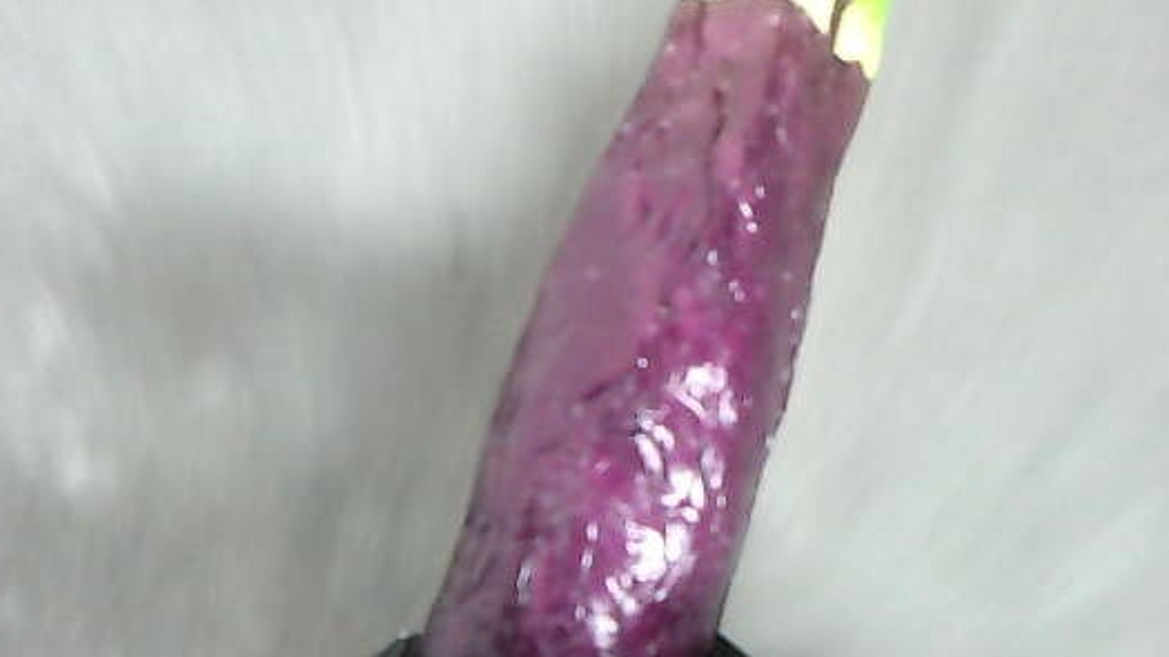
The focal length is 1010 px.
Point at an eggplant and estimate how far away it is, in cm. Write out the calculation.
Position in the image: (640, 506)
Edges: (489, 428), (755, 486)
Size in pixels = sqrt((755 - 489)^2 + (486 - 428)^2) = 272 px
Physical size: about 2.9 cm
Depth = focal length * physical size / size in pixels = 1010 * 2.9 / 272 = 10.8 cm
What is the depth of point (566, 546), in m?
0.098
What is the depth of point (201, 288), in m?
0.209
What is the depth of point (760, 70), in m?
0.112
